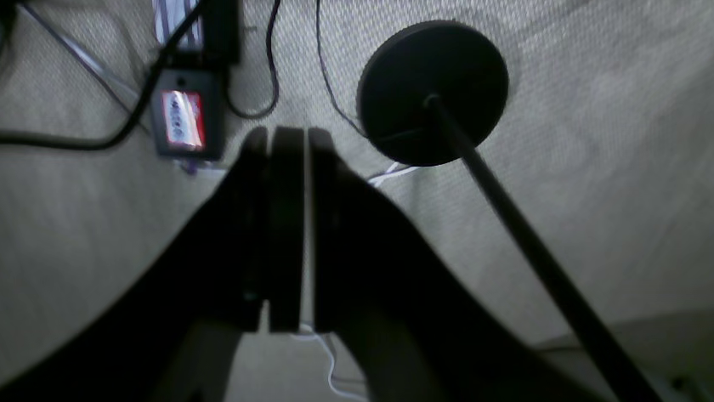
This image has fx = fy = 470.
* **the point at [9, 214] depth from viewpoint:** 77.2 centimeters.
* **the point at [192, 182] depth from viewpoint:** 78.3 centimeters.
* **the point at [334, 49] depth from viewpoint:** 68.2 centimeters.
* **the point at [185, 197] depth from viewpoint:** 80.1 centimeters.
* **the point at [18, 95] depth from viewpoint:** 65.3 centimeters.
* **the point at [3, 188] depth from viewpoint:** 74.0 centimeters.
